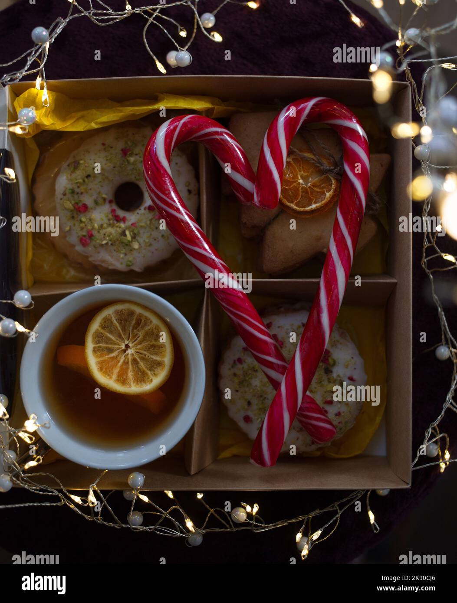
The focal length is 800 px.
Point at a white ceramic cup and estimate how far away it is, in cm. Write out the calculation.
Pixel: (51, 337)
Edges: (35, 328), (187, 431)
Span in the image = √((187 − 35)² + (431 − 328)²) = 184 px
Real span ≈ 9.4 cm
Depth = focal length × real span / span in the image = 800 × 9.4 / 184 = 40.9 cm
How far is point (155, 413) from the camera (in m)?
0.439
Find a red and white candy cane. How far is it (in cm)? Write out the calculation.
Pixel: (332, 260)
Edges: (275, 462), (329, 100)
Span in the image = √((329 − 275)² + (462 − 100)²) = 366 px
Real span ≈ 19.5 cm
Depth = focal length × real span / span in the image = 800 × 19.5 / 366 = 42.6 cm
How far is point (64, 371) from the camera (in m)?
0.441
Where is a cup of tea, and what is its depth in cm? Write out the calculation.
Pixel: (113, 377)
Edges: (80, 463), (143, 290)
Span in the image = √((143 − 80)² + (463 − 290)²) = 184 px
Real span ≈ 9.8 cm
Depth = focal length × real span / span in the image = 800 × 9.8 / 184 = 42.6 cm
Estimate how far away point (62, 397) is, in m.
0.437
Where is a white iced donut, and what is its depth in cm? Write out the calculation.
Pixel: (113, 201)
Edges: (106, 267), (122, 125)
Span in the image = √((122 − 106)² + (267 − 125)²) = 143 px
Real span ≈ 8.2 cm
Depth = focal length × real span / span in the image = 800 × 8.2 / 143 = 45.9 cm
